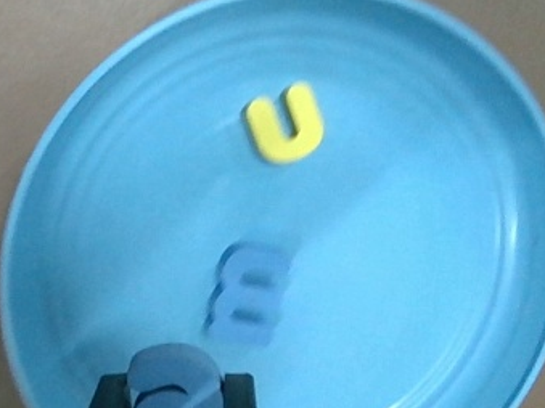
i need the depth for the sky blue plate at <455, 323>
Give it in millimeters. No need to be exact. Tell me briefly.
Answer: Depth: 244mm.
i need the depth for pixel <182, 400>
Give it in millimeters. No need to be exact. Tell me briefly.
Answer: Depth: 139mm.
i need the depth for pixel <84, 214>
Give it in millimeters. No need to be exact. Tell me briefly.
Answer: Depth: 202mm.
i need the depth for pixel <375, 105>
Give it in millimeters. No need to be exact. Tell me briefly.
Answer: Depth: 218mm.
